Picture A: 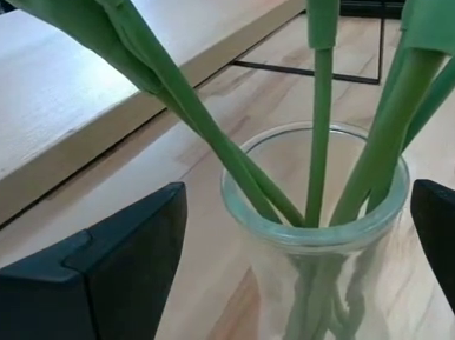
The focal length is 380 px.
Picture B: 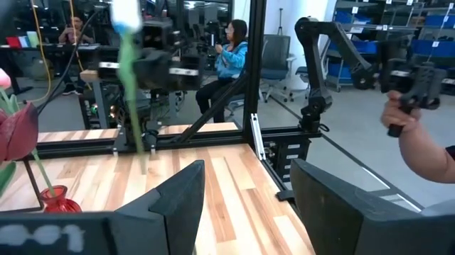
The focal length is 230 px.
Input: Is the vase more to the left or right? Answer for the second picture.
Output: Left.
